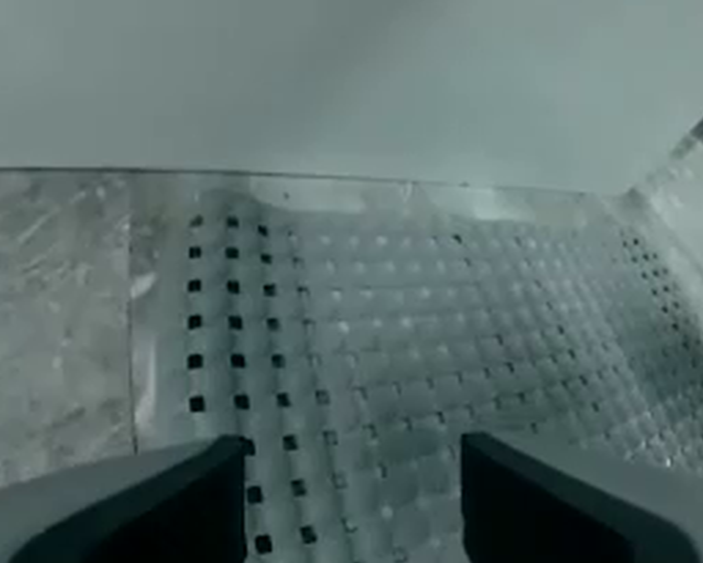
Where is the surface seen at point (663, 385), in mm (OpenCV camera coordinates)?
(355, 127, 406)

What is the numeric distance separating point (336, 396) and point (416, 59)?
0.273 metres

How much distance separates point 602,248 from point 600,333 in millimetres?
149

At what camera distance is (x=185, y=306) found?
0.935 feet

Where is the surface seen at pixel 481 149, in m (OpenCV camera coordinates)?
(0.143, -0.143, 0.425)

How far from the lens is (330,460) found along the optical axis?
0.264 meters

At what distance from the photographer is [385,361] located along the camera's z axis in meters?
0.313

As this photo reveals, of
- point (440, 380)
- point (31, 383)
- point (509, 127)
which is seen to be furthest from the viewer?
point (509, 127)

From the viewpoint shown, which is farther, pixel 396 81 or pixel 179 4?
pixel 396 81

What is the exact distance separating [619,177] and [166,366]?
2.143ft

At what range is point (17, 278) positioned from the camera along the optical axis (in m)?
0.251

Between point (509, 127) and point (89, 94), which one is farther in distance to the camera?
point (509, 127)

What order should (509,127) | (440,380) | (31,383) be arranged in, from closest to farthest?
(31,383), (440,380), (509,127)

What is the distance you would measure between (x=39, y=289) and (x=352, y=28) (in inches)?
11.64

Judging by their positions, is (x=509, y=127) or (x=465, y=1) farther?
(x=509, y=127)

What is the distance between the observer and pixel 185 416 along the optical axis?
0.250 m

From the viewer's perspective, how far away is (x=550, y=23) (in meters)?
0.305

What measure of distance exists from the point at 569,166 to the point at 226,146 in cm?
43.2

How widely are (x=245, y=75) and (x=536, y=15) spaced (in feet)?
0.824

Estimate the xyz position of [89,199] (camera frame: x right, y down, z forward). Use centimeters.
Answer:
(-21.2, -6.3, 29.9)

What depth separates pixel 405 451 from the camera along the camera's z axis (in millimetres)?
282

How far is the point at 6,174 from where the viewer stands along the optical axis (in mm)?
281

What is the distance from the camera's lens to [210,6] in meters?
0.234
